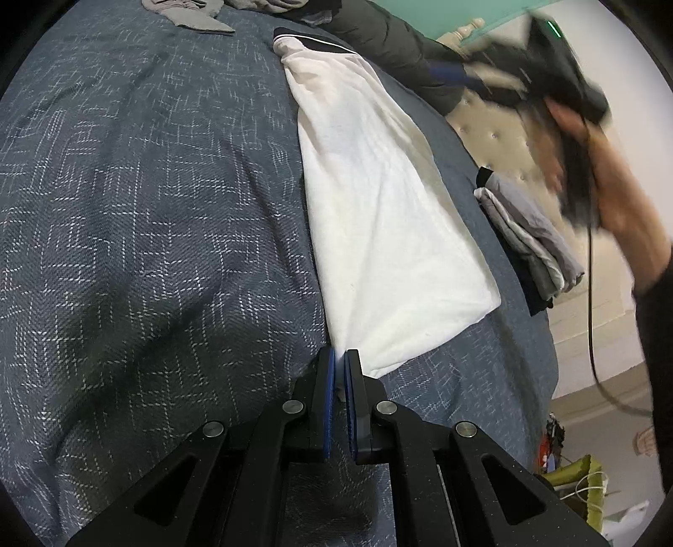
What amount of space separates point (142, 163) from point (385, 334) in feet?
0.489

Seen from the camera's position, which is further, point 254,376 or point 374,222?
point 374,222

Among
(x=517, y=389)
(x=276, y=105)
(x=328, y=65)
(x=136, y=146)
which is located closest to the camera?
(x=136, y=146)

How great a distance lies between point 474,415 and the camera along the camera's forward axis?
0.194 metres

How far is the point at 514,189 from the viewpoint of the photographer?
19.71 inches

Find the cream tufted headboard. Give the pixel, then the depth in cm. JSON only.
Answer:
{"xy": [505, 139], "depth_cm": 69.0}

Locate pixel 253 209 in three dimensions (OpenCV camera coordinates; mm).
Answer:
(-41, -37, 117)

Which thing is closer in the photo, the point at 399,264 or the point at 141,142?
the point at 141,142

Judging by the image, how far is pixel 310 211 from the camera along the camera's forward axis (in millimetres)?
133

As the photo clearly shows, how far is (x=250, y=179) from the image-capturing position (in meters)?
0.119

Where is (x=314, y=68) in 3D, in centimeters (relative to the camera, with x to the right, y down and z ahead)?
(-2.2, -20.5, 17.9)

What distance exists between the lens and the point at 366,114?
195 mm

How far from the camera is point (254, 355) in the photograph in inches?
3.90

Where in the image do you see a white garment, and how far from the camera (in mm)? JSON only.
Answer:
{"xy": [379, 219], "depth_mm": 161}

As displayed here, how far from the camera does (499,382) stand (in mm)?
254

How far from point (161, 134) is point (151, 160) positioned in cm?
1.9

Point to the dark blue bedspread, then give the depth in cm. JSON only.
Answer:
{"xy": [147, 211], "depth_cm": 8.0}

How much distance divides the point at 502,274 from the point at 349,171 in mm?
431

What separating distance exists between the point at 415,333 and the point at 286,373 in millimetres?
86

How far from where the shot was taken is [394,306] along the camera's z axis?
149 millimetres
